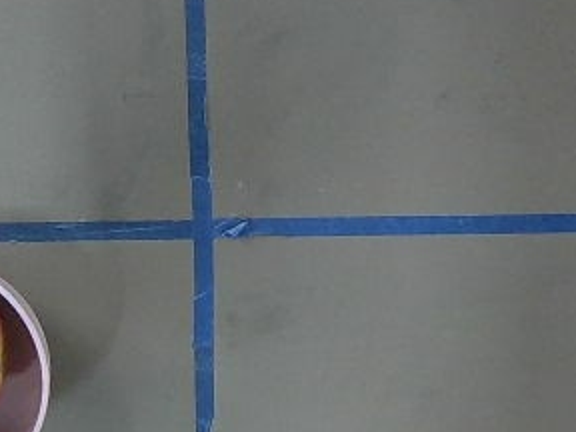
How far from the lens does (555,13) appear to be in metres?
0.459

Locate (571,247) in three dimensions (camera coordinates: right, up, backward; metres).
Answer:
(0.144, -0.016, -0.474)

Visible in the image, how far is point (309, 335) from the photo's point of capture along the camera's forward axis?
0.477 metres

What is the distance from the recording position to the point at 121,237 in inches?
18.46

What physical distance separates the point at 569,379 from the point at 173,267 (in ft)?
0.698

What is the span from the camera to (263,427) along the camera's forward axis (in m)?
0.483

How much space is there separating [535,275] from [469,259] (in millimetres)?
35

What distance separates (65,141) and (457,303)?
0.703 feet

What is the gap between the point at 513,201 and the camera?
47.0 cm

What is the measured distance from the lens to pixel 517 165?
468 mm

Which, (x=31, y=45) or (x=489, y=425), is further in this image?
(x=489, y=425)

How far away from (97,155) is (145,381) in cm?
11.9

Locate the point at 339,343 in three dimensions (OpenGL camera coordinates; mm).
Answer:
(26, -65, -478)

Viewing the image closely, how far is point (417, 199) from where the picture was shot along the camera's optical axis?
469mm

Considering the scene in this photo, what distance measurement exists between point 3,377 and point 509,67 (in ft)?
0.945

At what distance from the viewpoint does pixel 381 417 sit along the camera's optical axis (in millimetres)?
483

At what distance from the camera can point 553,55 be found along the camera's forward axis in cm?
46.2

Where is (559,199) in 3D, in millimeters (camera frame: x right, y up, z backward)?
(137, 9, -471)

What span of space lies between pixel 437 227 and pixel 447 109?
59 millimetres
